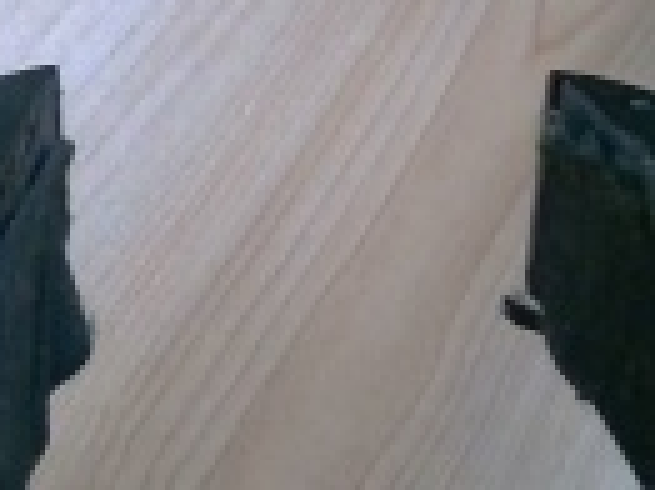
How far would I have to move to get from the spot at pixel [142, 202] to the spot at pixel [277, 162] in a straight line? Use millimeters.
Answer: ~25 mm.
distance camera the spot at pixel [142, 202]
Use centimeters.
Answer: ~18.0 cm.
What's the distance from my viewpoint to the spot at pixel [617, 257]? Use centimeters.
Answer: ~9.2 cm.
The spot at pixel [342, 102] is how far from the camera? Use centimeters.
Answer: ~19.6 cm.
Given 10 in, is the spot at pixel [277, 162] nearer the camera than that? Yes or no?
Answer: Yes.
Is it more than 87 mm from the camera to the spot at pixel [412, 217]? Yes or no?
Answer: Yes.
